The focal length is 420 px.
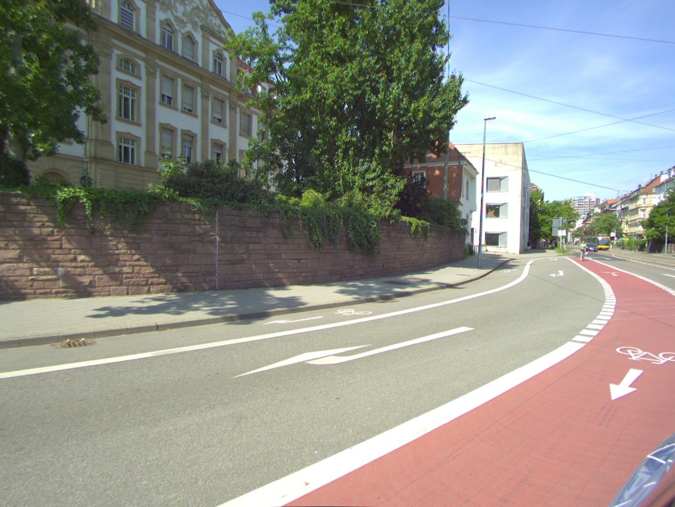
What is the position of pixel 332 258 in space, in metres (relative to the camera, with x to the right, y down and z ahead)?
(-0.19, 0.17, 14.81)

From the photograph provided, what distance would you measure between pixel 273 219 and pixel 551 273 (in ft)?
51.2

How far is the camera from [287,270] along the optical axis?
13.4m

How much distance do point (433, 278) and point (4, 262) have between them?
13896 mm

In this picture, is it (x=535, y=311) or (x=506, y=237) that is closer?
(x=535, y=311)

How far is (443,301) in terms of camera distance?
11607mm

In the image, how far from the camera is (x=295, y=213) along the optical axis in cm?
1334

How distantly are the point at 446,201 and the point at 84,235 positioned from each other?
2317 cm

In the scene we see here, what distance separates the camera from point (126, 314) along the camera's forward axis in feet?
27.1

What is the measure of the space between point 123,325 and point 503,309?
822 cm

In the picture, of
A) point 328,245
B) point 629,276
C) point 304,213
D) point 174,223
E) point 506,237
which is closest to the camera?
point 174,223

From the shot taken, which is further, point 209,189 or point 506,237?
point 506,237

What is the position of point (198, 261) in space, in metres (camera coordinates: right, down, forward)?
(-3.82, 0.20, 11.40)

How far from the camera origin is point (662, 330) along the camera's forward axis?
771 cm

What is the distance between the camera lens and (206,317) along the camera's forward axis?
27.0 ft

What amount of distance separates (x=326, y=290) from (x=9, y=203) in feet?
26.4

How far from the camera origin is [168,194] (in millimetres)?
10878

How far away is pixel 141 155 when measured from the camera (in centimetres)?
3125

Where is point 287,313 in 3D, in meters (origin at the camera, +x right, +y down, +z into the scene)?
(-1.15, 1.31, 9.57)

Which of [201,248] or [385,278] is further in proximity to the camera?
[385,278]

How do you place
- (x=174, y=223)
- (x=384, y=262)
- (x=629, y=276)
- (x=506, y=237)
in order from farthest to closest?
1. (x=506, y=237)
2. (x=629, y=276)
3. (x=384, y=262)
4. (x=174, y=223)

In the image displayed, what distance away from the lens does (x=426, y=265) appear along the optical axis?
22.4 m

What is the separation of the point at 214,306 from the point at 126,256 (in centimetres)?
287
